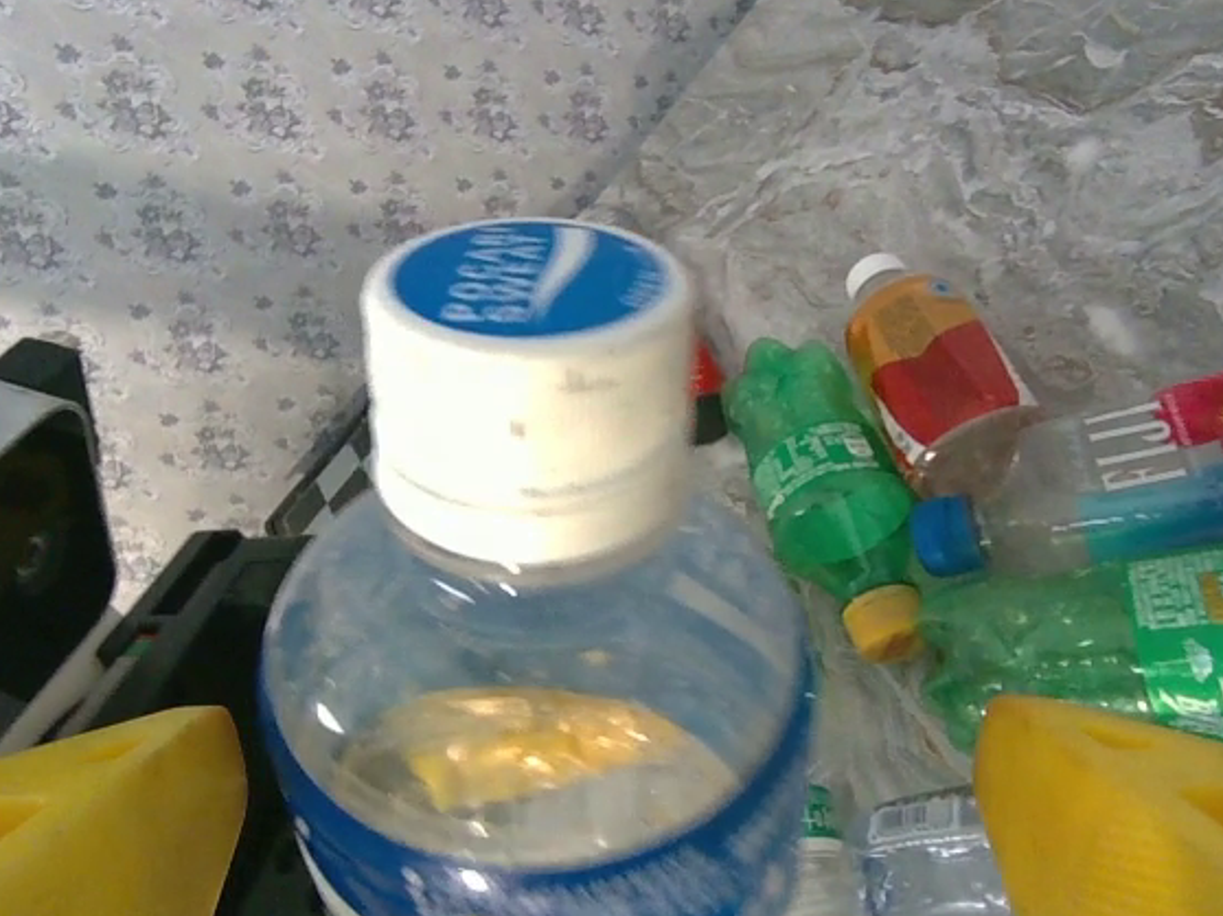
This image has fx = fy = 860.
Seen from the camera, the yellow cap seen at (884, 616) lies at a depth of 0.316 m.
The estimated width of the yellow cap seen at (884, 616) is 0.026 m.
